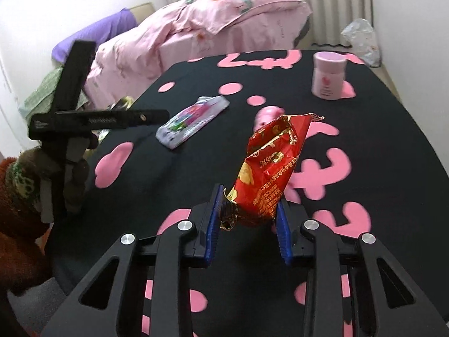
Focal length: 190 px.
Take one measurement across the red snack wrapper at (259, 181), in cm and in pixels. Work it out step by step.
Actual size ≈ 6.7 cm
Opposite edges: (241, 220), (293, 115)
Apparent size = √((293 − 241)² + (220 − 115)²) = 117 px
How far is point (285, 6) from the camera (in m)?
0.69
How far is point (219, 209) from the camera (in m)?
0.10
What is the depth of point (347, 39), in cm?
140.2
